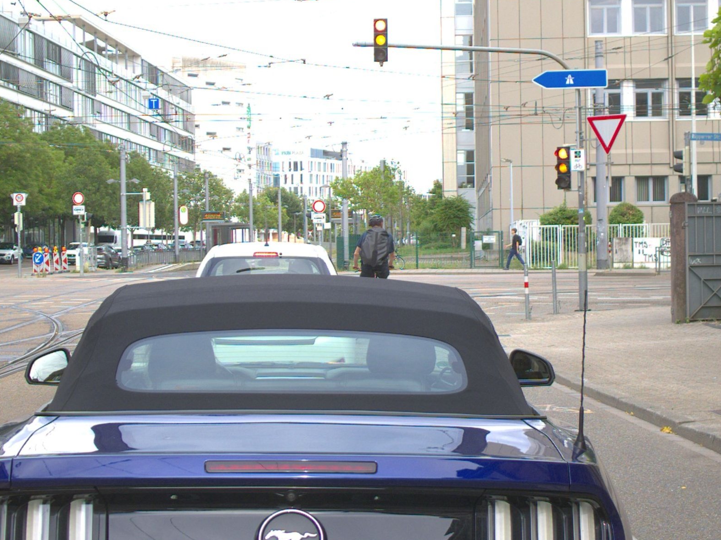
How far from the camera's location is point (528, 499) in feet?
11.9

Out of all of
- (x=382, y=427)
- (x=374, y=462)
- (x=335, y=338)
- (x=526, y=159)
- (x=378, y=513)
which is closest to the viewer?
(x=378, y=513)

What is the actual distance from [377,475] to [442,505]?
0.64 feet

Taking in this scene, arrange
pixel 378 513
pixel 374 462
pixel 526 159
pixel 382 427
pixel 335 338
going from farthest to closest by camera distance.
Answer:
pixel 526 159, pixel 335 338, pixel 382 427, pixel 374 462, pixel 378 513

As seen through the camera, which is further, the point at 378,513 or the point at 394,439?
the point at 394,439

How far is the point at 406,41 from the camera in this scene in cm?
2979

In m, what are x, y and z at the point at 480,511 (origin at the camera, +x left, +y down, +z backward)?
(-0.28, 0.55, -3.63)

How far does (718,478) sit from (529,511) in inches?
278

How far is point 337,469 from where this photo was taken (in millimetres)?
3791

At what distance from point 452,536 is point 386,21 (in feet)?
85.4

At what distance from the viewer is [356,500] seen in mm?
3541

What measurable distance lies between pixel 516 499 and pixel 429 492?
21 centimetres

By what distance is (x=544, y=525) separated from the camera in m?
3.75

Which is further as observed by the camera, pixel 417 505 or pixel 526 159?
pixel 526 159

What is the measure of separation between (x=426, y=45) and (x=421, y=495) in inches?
1042

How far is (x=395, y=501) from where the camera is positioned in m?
3.55

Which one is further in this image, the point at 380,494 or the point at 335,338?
the point at 335,338

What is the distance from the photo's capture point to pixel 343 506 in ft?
11.6

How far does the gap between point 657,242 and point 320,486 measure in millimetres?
66732

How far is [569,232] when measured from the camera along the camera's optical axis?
74.0 meters

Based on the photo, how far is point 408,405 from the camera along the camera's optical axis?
179 inches

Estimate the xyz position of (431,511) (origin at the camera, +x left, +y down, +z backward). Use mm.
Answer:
(-162, 547, -3588)

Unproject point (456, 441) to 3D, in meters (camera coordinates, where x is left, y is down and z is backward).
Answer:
(-0.25, 0.45, -4.17)
